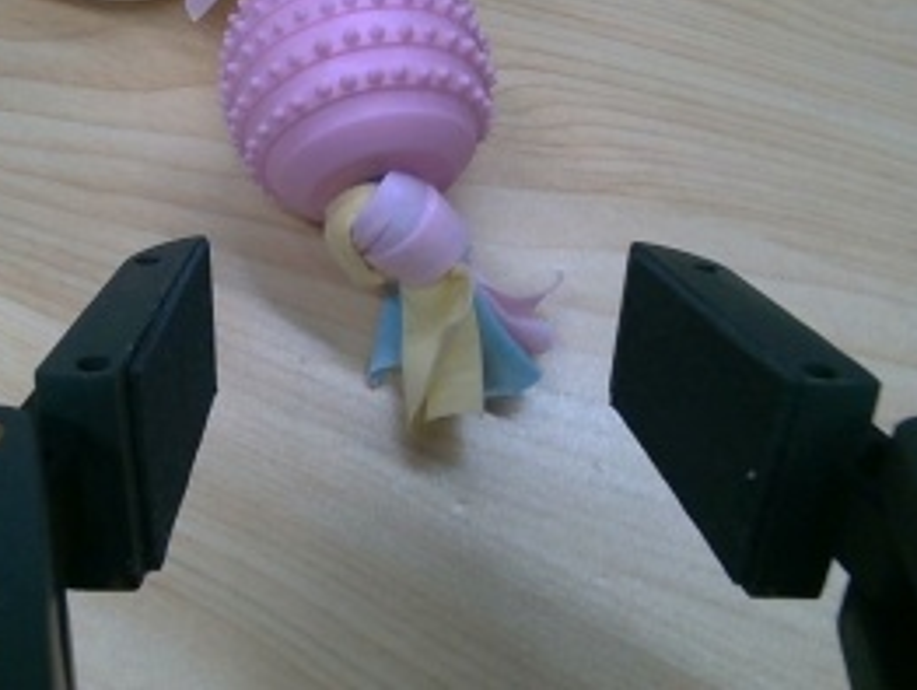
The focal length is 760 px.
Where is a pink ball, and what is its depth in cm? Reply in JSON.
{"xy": [355, 68], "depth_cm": 13.4}
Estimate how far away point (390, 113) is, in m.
0.14
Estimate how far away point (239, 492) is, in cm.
15.1
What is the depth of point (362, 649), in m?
0.14
